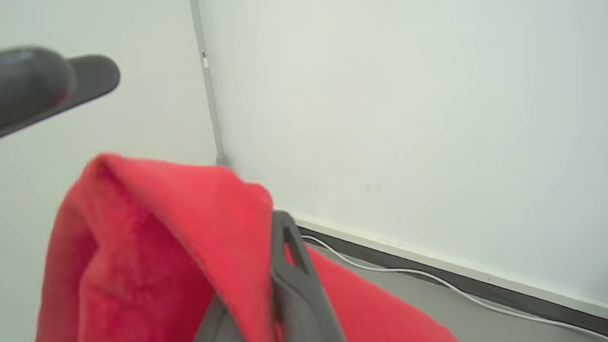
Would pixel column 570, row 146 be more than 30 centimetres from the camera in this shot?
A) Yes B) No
A
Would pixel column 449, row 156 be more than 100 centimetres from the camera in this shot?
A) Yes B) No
B
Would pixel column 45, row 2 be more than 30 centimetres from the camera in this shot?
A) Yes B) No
A
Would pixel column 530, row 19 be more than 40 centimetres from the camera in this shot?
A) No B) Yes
B
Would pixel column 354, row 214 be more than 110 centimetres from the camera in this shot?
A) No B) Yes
A
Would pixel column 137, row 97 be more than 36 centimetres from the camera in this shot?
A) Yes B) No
A
